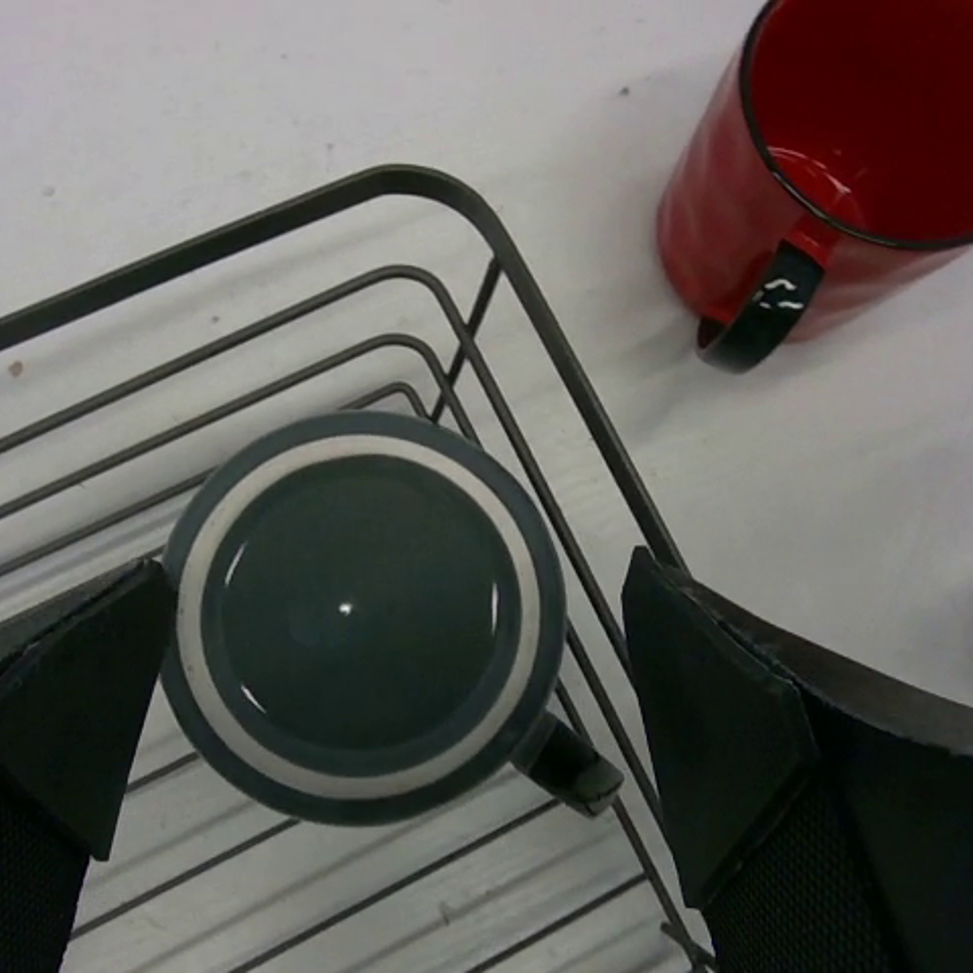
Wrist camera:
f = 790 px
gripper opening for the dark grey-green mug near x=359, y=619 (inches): 3.0
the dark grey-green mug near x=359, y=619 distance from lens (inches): 6.1
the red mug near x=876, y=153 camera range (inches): 10.1
